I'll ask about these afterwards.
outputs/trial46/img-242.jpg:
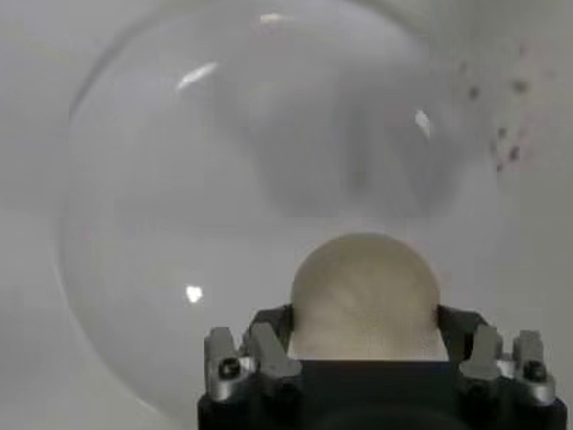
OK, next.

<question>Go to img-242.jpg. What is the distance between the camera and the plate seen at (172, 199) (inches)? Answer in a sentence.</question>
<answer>It's about 13.5 in away.</answer>
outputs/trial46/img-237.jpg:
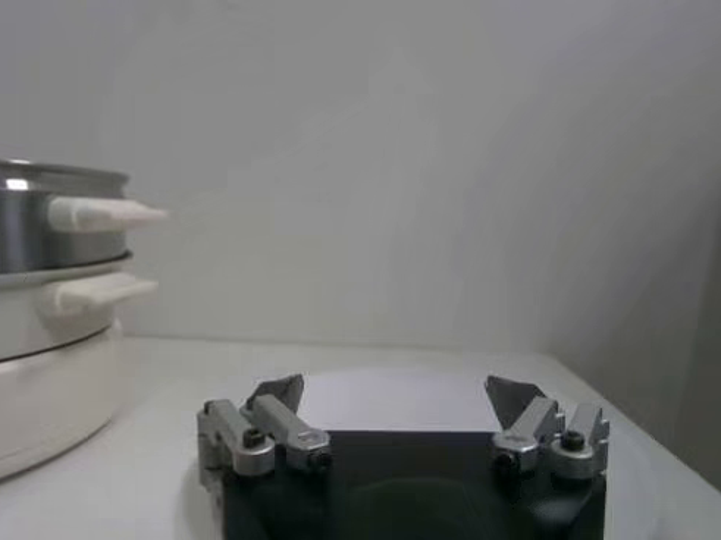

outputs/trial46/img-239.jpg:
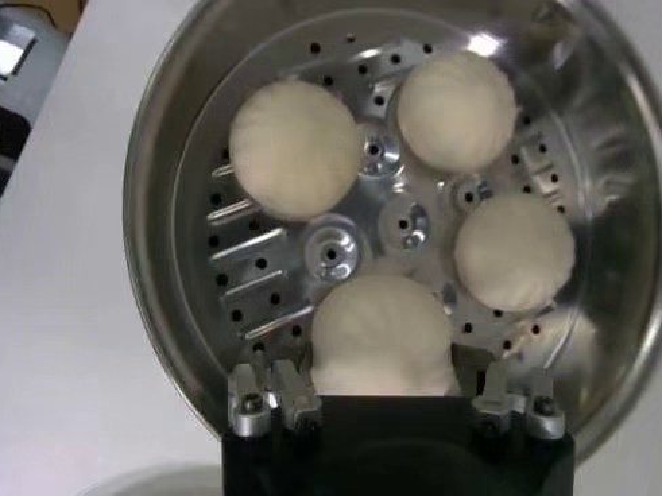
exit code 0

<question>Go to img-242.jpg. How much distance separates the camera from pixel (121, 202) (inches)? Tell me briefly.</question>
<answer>13.2 in.</answer>
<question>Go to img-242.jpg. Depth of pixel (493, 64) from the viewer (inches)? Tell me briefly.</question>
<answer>Estimated at 14.0 in.</answer>
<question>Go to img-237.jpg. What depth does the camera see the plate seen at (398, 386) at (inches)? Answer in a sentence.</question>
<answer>Its depth is about 19.9 in.</answer>
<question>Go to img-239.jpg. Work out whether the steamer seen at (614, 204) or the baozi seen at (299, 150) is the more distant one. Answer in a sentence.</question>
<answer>The steamer sits farther back.</answer>
